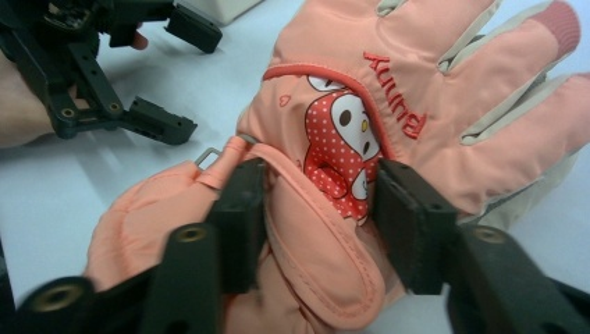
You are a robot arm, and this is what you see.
| the glove at [418, 89]/the spot at pixel [514, 311] closer to camera | spot at pixel [514, 311] |
| depth of the spot at pixel [368, 139] (centimeters) | 10.1 |
| straight-line distance the spot at pixel [184, 105] to the spot at pixel [454, 113] (centimeters) | 19.1 |
| point-to-point distance the glove at [418, 89]–the spot at pixel [274, 68] (centimeters) | 5.0 |
| distance camera to the spot at pixel [184, 105] (centimeters) | 23.0 |
| measured distance the spot at pixel [514, 311] to the spot at pixel [343, 185] (centimeters) | 5.7 |
| depth at the spot at pixel [343, 185] (centimeters) | 9.8 |
| the spot at pixel [454, 113] depth value (centimeters) | 10.2 |
